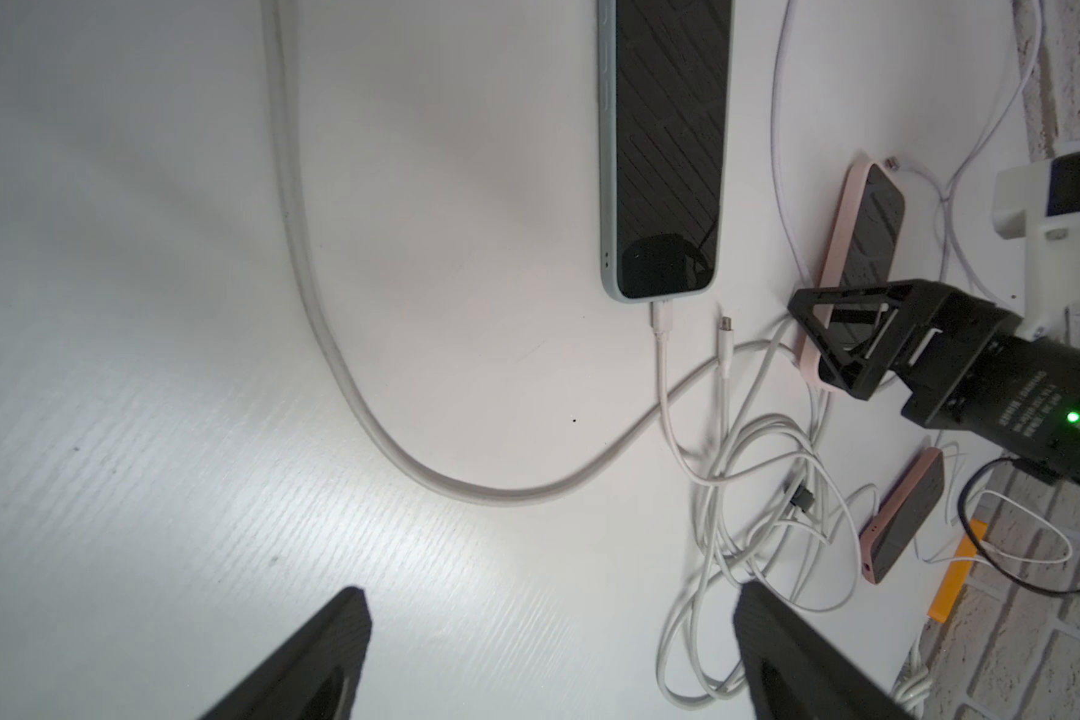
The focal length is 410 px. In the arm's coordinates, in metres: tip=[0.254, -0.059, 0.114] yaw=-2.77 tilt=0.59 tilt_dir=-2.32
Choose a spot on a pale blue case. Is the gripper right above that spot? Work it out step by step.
Pale blue case: at (605, 175)
Where the gripper would land: (436, 438)
Gap right in the picture ≈ 0.084 m
Gap up in the picture ≈ 0.108 m
Picture right, in the arm's axes = (cos(yaw), sin(yaw)) = (cos(-2.77), sin(-2.77)) = (-0.932, -0.363)
Picture up, in the arm's axes = (-sin(yaw), cos(yaw)) = (0.363, -0.932)
Move = gap right × picture right + gap up × picture up = 0.084 × (-0.932, -0.363) + 0.108 × (0.363, -0.932) = (-0.039, -0.131) m
Target = tip + move = (0.254, -0.059) + (-0.039, -0.131) = (0.215, -0.190) m
Length of the move = √((-0.039)² + (-0.131)²) = 0.137 m
Lined up (within 0.02 m)? 0.137 ≥ 0.02, so no
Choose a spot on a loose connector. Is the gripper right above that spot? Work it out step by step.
Loose connector: at (724, 322)
Where the gripper would land: (436, 438)
Gap right in the picture ≈ 0.178 m
Gap up in the picture ≈ 0.037 m
Picture right, in the arm's axes = (cos(yaw), sin(yaw)) = (cos(-2.77), sin(-2.77)) = (-0.932, -0.363)
Picture up, in the arm's axes = (-sin(yaw), cos(yaw)) = (0.363, -0.932)
Move = gap right × picture right + gap up × picture up = 0.178 × (-0.932, -0.363) + 0.037 × (0.363, -0.932) = (-0.152, -0.099) m
Target = tip + move = (0.254, -0.059) + (-0.152, -0.099) = (0.102, -0.158) m
Length of the move = √((-0.152)² + (-0.099)²) = 0.181 m
Lined up (within 0.02 m)? 0.181 ≥ 0.02, so no
